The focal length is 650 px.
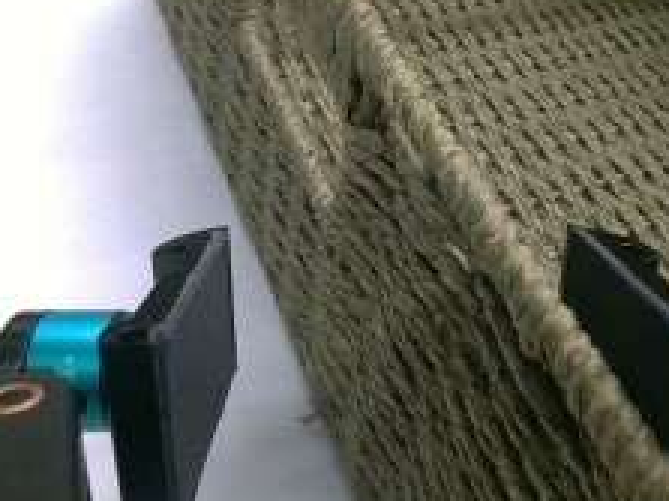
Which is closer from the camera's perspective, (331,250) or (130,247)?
(331,250)

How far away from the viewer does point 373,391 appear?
0.154 metres

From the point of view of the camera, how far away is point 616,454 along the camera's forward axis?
0.236 ft

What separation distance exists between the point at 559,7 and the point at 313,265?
8.96 inches

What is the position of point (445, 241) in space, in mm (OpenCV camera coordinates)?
(17, -1, 98)

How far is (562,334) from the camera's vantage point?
7.9cm

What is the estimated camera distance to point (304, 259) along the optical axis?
0.597ft

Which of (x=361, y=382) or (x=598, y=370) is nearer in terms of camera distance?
(x=598, y=370)

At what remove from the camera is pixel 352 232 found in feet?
0.452

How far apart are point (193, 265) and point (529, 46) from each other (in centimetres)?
25.7

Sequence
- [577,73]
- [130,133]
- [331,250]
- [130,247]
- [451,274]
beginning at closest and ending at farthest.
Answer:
[451,274] → [331,250] → [130,247] → [130,133] → [577,73]

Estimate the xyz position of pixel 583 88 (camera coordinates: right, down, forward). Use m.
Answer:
(0.111, -0.072, 0.292)

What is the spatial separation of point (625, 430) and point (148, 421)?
56 millimetres

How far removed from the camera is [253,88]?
19.6 cm

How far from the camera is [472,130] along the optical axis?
0.271 metres

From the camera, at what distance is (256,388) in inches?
8.08

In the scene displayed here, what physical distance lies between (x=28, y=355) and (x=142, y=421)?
1.9 cm

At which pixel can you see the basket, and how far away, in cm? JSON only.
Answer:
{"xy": [544, 136], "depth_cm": 27.1}
